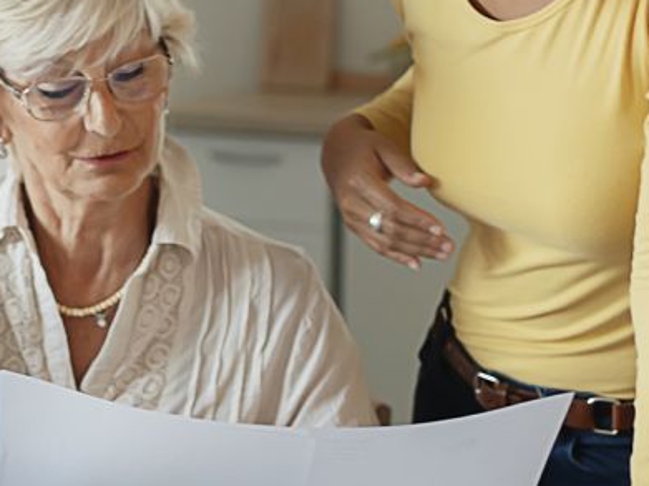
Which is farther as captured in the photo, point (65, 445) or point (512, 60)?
point (512, 60)

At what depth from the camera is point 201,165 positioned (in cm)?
427

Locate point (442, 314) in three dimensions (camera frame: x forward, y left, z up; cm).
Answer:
(219, -11, -7)

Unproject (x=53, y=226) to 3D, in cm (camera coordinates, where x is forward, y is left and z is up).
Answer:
(211, 25, 2)

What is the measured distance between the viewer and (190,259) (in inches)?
82.4

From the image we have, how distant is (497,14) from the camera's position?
196 centimetres

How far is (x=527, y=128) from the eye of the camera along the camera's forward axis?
194 cm

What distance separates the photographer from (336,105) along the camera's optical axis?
14.4 ft

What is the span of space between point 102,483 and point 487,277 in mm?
563

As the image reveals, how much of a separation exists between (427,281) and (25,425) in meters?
2.56

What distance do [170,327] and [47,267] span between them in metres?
0.13

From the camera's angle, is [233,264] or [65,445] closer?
[65,445]

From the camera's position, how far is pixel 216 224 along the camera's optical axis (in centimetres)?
214

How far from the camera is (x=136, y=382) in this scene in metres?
2.08

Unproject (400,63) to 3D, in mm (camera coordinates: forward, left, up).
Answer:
(4455, -146, 349)

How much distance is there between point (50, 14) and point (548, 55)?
436mm

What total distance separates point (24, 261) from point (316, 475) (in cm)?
60

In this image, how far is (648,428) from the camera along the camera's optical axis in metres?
1.75

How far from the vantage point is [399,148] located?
218cm

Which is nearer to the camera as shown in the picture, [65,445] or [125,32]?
[65,445]

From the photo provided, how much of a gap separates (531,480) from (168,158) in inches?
25.1
